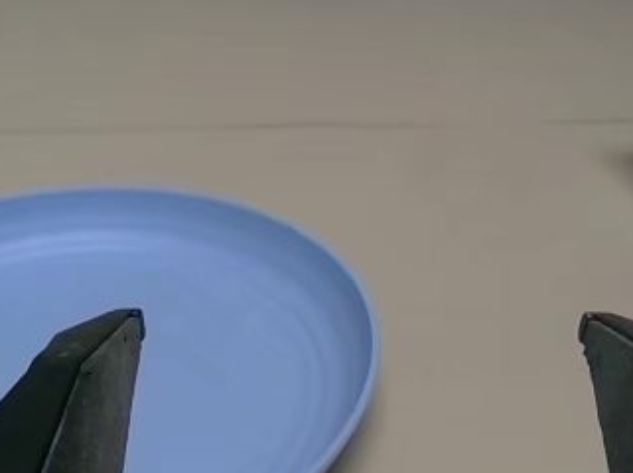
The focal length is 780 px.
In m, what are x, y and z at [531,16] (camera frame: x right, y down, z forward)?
(0.196, -0.200, 0.714)

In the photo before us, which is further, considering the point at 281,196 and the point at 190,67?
the point at 190,67

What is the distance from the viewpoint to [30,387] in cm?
9.0

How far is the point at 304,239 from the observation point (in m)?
0.272

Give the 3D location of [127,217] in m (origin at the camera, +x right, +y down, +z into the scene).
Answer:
(-0.074, -0.007, 0.300)

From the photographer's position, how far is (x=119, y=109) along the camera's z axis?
18.49 inches

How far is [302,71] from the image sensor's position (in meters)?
0.546

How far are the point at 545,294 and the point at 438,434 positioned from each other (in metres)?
0.092

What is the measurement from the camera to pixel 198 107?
47.5cm

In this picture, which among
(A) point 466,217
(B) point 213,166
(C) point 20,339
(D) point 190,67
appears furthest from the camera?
(D) point 190,67

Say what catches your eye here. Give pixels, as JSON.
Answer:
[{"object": "light-blue plate", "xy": [10, 367]}]

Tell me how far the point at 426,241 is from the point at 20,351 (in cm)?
16.8

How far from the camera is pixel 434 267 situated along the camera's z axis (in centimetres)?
30.9

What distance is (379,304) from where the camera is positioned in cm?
28.4

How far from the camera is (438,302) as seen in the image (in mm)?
286

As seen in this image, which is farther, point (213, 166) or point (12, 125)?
point (12, 125)

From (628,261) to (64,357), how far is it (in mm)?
271

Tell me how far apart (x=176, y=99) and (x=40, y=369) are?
41.0cm
